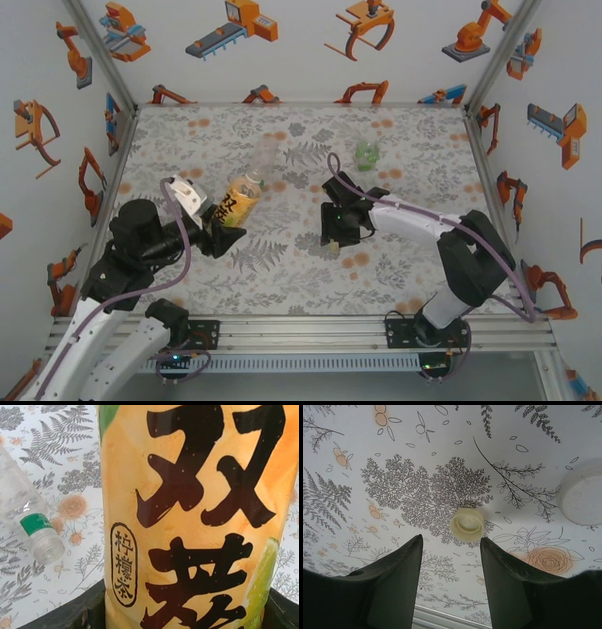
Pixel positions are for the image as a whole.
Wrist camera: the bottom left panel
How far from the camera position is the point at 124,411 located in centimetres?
7.3

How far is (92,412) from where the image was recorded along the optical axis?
1.904 feet

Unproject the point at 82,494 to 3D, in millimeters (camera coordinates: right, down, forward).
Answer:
(-100, -33, 490)

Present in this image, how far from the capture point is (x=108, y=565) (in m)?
0.10

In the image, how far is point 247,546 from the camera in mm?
77

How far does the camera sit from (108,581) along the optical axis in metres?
0.10

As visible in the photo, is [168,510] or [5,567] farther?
[5,567]

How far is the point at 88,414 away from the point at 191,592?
0.55 m

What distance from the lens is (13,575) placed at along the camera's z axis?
16.75 inches

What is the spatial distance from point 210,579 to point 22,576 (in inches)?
15.63

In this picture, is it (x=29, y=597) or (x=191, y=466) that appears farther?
(x=29, y=597)

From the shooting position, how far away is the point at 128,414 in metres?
0.07

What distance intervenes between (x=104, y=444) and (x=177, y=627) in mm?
52

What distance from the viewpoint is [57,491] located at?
0.49 m

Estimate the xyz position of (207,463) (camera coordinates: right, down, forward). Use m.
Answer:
(0.013, -0.012, 0.069)

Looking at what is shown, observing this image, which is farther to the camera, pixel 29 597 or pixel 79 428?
pixel 79 428
